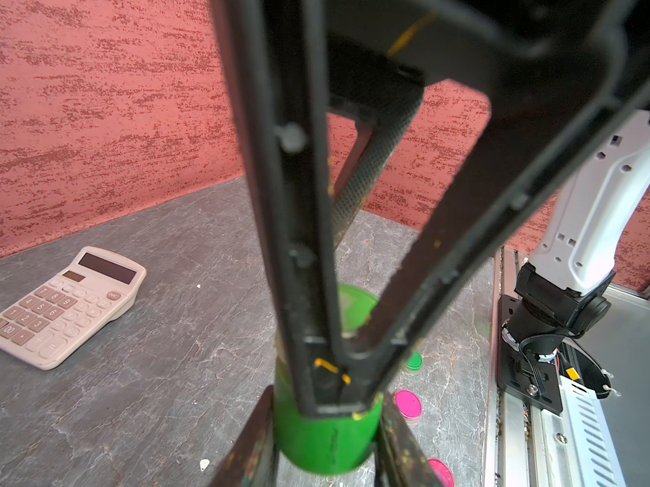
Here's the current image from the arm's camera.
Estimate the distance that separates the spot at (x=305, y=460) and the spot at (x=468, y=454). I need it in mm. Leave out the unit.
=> 317
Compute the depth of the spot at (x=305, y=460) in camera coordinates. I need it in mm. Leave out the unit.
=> 69
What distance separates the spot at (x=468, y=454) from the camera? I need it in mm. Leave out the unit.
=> 294
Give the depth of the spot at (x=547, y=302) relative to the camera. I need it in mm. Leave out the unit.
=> 331
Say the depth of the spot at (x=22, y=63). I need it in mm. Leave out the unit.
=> 405
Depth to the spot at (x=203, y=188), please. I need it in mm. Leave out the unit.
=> 763
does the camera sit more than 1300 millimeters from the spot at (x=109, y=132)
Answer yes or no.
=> no
